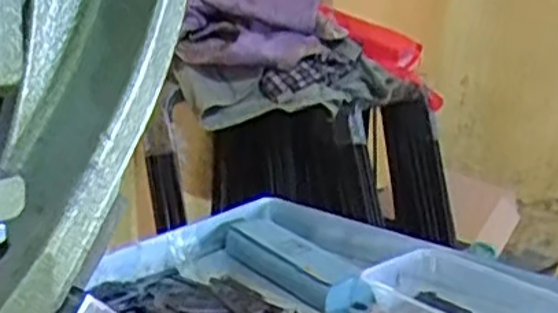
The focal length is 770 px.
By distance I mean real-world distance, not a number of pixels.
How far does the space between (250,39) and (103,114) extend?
131.9 cm

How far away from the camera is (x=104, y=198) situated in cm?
23.9

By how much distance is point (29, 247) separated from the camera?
230 mm

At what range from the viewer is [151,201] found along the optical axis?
1.623m

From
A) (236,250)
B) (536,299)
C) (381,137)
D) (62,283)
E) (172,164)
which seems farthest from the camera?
(381,137)

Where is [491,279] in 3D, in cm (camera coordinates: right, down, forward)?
(19.0, 11.0, 70.1)

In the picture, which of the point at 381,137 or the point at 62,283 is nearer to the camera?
the point at 62,283

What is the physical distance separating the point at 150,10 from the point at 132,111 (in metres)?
0.033

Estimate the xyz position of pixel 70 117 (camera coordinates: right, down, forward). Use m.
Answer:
(-0.067, -0.013, 0.247)

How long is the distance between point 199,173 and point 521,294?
1.210 metres

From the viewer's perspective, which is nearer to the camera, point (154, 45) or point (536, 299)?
point (154, 45)

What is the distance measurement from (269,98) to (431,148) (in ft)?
1.393

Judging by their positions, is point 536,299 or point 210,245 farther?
point 210,245

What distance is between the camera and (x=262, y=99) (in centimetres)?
155.1

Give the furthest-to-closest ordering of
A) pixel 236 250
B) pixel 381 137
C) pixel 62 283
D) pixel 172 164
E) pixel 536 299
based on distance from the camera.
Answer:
pixel 381 137
pixel 172 164
pixel 236 250
pixel 536 299
pixel 62 283

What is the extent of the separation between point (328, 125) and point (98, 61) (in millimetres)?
1370

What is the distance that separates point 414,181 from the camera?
1896 millimetres

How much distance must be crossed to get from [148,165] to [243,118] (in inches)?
8.65

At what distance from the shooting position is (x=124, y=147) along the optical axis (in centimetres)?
24.3

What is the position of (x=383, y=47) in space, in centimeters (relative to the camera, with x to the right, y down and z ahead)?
(22.8, -23.9, 170.0)

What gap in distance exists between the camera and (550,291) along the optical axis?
0.668 metres

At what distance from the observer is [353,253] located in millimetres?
810

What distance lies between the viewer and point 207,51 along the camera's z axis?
1.587 m
